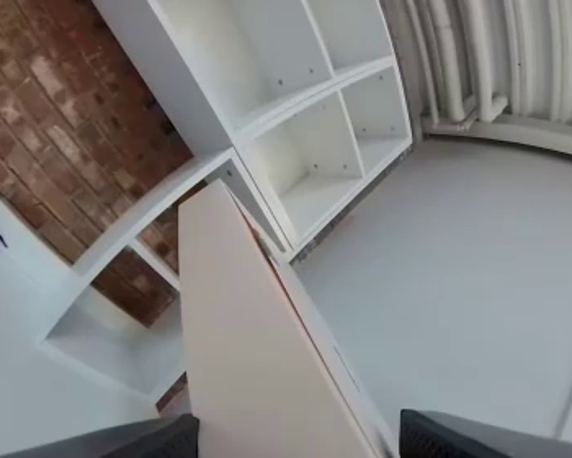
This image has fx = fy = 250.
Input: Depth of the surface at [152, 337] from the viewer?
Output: 59.2 cm
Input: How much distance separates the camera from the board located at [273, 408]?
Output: 6.7 cm
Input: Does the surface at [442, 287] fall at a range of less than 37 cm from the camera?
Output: no
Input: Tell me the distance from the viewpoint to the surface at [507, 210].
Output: 85.3 cm
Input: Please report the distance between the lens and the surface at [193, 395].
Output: 8.0 cm
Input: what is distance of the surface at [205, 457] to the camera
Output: 6.0 cm
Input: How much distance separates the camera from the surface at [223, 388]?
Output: 7.8 cm
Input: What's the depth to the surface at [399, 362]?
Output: 58.1 cm
